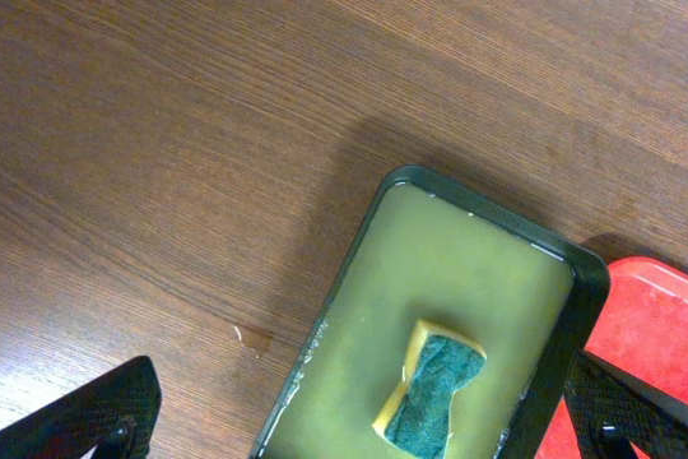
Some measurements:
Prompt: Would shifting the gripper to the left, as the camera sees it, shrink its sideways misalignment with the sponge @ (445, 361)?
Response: no

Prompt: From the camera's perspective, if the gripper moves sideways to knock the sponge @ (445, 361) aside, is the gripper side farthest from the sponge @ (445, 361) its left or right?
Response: left

